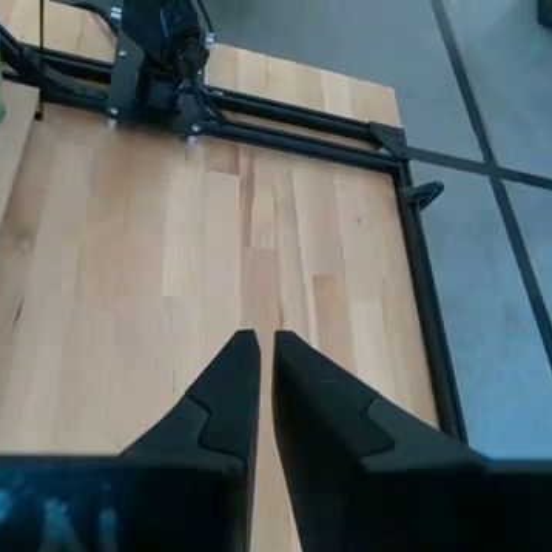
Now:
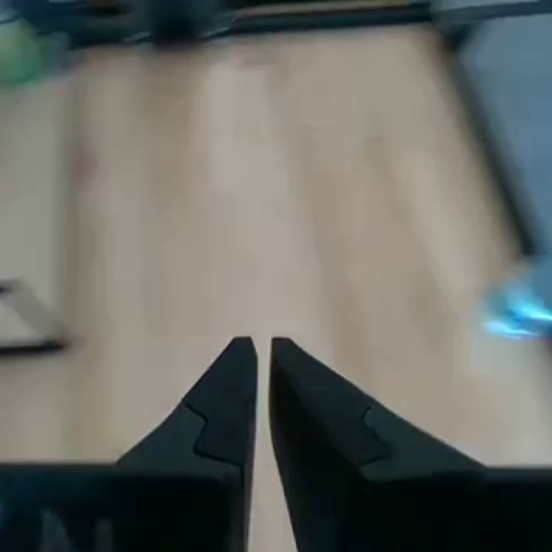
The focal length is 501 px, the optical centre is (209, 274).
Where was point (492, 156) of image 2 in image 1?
[430, 319]
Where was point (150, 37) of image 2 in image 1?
[123, 116]
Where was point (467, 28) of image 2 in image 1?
[431, 192]
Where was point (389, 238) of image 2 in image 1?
hidden
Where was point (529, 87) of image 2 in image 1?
[450, 233]
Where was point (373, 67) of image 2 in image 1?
[336, 202]
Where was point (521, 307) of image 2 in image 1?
hidden
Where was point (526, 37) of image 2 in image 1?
[453, 189]
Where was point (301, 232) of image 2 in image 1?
hidden
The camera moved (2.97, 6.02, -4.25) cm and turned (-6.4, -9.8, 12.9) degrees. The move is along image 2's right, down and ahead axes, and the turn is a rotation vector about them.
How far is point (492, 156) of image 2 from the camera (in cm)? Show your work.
Same point in image 1: (430, 319)
Lens distortion: small
Without the rotation = (430, 319) rotated by (6.4, 9.8, -12.9) degrees = (540, 199)
Shift in x = 540 - 492 = 48 px
Pixels from centre = 540 - 209 = 331 px
Depth = (focal length · move right - pixels from centre · move ahead) / shift = (501 · 2.97 - 331 · (-4.25)) / 48 = (1487.97 - (-1406.75)) / 48 = 2894.72 / 48 = 60.3 cm
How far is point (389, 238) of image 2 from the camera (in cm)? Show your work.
Same point in image 1: hidden, so can't triangulate
Depth by eye ≈ 58.1 cm
